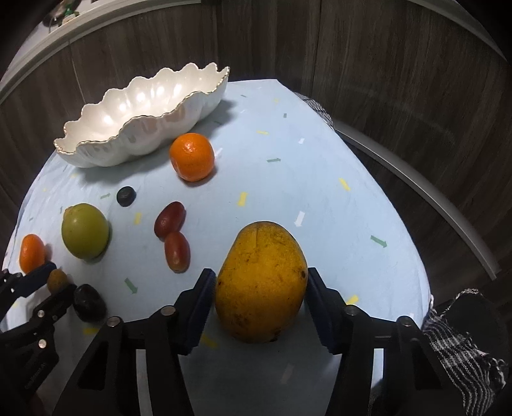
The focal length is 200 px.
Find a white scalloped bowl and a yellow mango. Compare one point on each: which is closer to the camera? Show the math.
White scalloped bowl: at (137, 119), depth ≈ 13.2 cm
Yellow mango: at (262, 280), depth ≈ 8.8 cm
Depths: 8.8 < 13.2
Answer: yellow mango
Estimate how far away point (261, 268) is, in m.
0.093
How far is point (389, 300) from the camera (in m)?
0.107
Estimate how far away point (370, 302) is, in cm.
10.8
